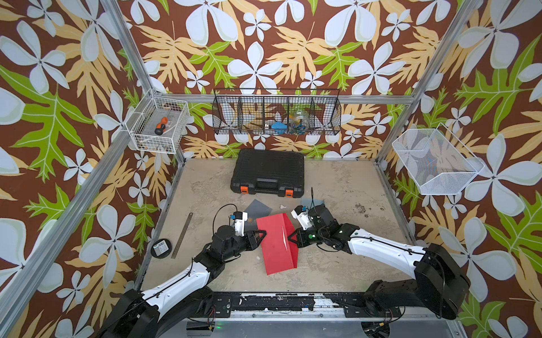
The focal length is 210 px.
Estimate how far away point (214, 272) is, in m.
0.621
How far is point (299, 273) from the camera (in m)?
0.832
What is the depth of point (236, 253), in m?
0.712
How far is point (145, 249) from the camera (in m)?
0.934
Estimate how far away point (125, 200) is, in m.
0.775
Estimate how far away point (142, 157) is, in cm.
89.0
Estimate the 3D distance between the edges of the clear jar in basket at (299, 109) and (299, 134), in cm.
11.8
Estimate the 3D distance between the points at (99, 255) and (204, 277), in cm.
37.2
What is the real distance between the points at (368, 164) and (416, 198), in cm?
33.5
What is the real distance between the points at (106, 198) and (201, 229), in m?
0.395
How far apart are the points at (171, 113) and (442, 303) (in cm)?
109.2
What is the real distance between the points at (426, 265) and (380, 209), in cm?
62.8
